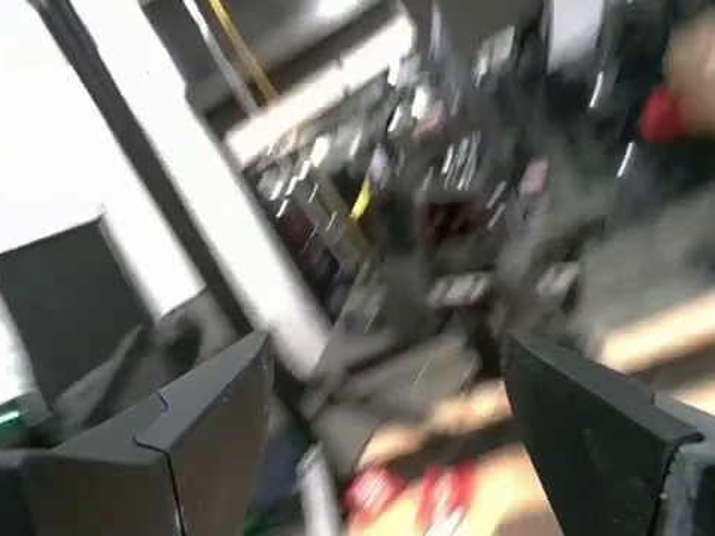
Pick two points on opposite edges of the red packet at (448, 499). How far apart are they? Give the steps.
Actual size ≈ 7.0 cm
Opposite edges: (420, 499), (471, 499)
Size in the image = 471 − 420 = 51 px
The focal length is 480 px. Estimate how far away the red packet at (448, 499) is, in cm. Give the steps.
Distance from the camera = focal length × actual size ÷ size in the image = 480 × 7.0 ÷ 51 = 65.9 cm
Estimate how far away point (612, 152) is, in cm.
322.0
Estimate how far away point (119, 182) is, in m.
2.73
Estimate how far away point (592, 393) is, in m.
0.07
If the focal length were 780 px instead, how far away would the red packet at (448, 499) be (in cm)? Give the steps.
Distance from the camera = focal length × actual size ÷ size in the image = 780 × 7.0 ÷ 51 = 107.1 cm
